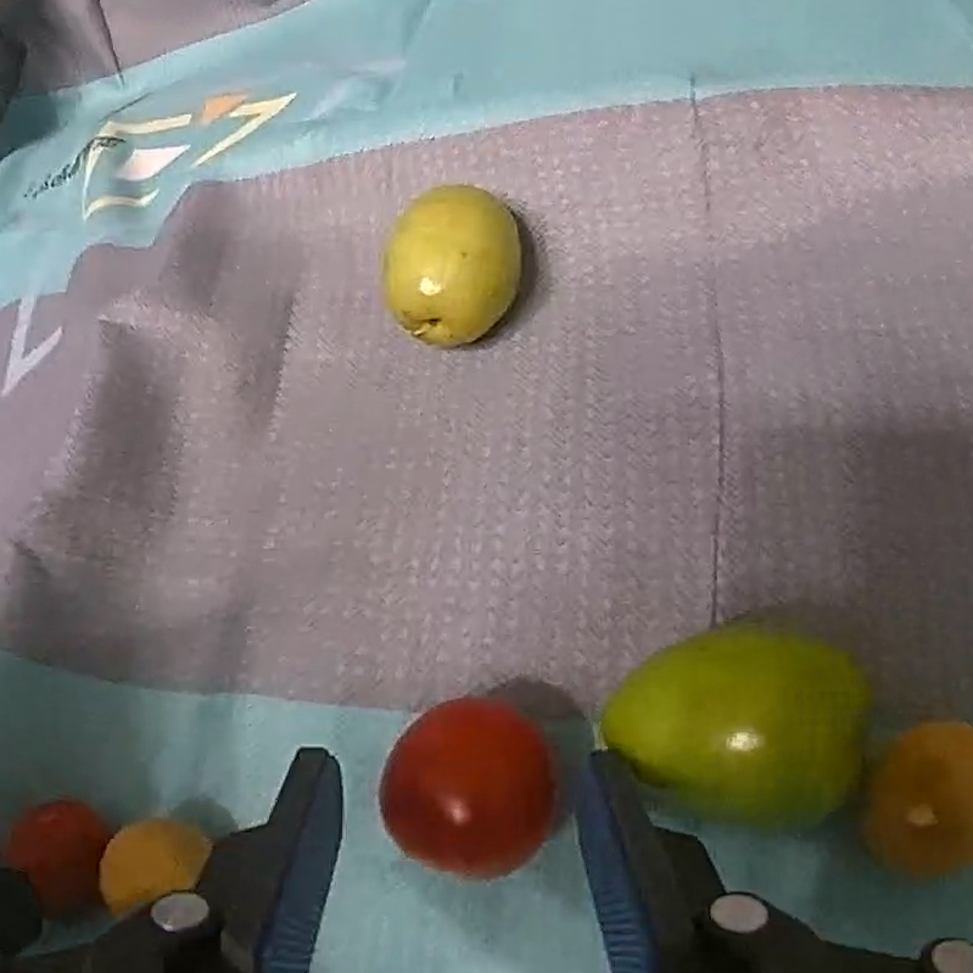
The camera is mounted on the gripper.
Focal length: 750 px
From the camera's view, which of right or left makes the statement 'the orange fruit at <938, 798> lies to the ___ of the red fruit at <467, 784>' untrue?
left
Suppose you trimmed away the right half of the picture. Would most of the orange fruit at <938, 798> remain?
no
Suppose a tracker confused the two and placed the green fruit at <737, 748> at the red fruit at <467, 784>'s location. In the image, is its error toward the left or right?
left
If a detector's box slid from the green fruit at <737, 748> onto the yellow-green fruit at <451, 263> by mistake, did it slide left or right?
left
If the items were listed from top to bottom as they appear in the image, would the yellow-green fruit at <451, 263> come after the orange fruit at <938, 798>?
no
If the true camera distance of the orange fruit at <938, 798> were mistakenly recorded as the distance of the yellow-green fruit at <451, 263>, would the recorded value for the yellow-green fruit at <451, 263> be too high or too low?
too low
